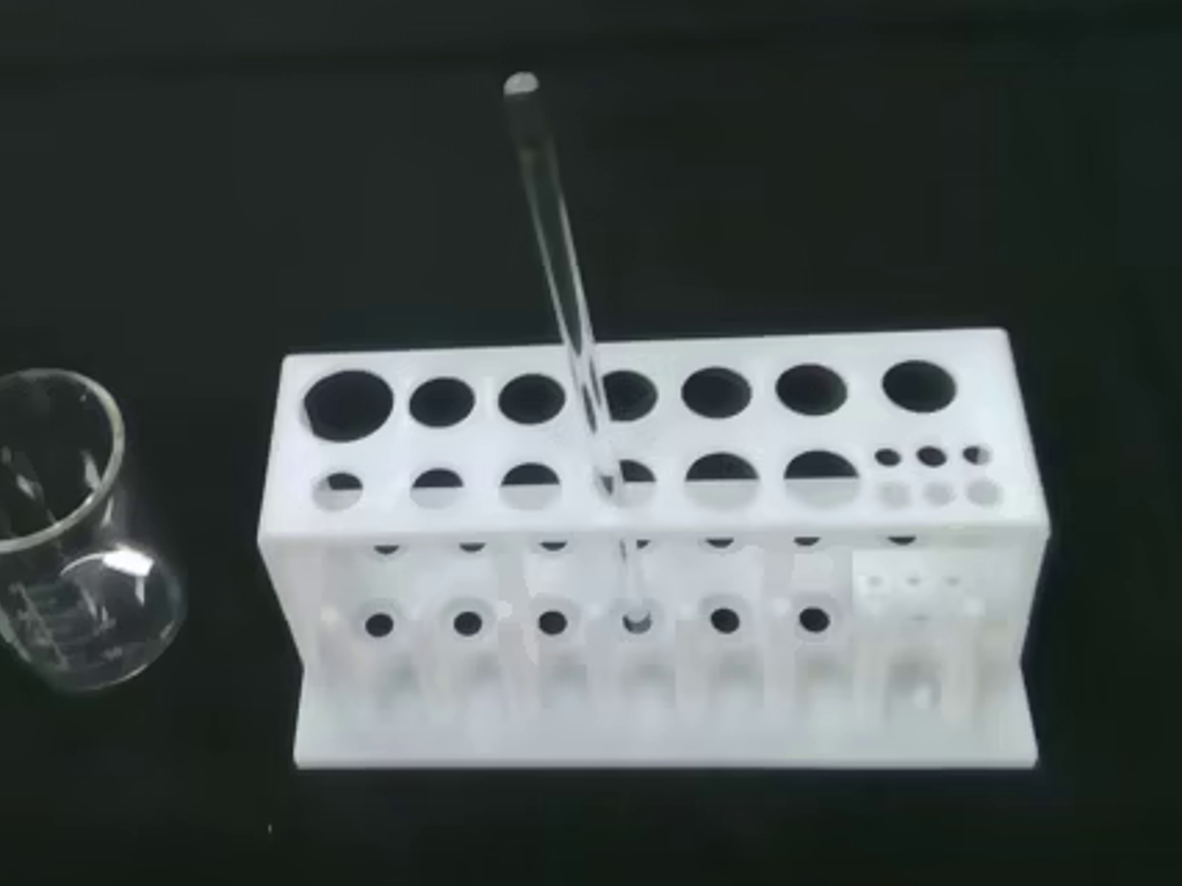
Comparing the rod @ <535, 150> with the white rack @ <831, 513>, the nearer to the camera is the rod.
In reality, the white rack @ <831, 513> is thirteen centimetres wide.
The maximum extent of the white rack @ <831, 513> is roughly twenty-three centimetres.
